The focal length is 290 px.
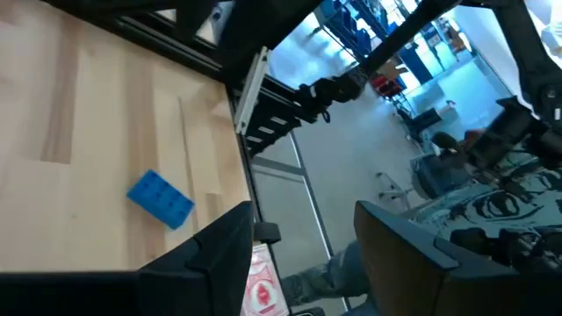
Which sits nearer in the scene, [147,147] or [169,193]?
[169,193]

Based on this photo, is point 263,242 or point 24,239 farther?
point 263,242

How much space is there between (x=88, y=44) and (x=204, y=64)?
175 mm

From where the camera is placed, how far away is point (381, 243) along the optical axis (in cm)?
8.3

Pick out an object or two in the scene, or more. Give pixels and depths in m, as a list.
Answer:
- card [264,285]: 0.346 m
- brick [160,199]: 0.299 m

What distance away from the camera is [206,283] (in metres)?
0.055

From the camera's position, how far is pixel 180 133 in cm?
39.4

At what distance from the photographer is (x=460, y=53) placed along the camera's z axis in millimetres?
3852

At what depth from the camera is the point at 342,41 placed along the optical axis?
4462 millimetres

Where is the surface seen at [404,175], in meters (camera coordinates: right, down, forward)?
(1.854, 0.219, 4.324)

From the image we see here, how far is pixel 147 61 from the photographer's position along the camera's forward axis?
41.6 cm

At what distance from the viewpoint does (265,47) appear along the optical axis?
1.592 feet

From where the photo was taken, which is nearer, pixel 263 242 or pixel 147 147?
pixel 147 147

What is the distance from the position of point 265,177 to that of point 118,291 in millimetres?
1857

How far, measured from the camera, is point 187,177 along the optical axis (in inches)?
14.42

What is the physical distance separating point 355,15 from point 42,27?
464.5 cm

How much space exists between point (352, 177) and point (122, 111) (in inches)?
108.06

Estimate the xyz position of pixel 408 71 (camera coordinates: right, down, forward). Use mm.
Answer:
(1917, -1358, 4302)
